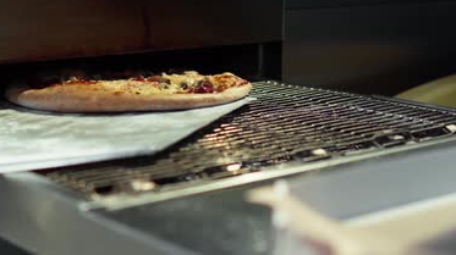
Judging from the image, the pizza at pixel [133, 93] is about 0.3 meters long.
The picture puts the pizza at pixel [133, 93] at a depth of 1.7 meters.
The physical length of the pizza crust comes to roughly 0.3 meters.
